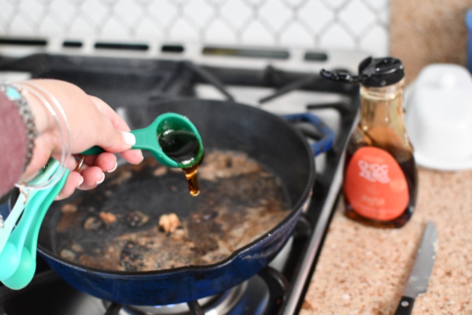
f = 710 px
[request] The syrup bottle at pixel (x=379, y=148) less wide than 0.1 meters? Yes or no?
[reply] yes
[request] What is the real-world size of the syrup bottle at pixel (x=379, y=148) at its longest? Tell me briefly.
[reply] Measured along its longest side, the syrup bottle at pixel (x=379, y=148) is about 0.157 meters.
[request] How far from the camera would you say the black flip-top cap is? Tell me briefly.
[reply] The black flip-top cap sits 0.618 meters from the camera.
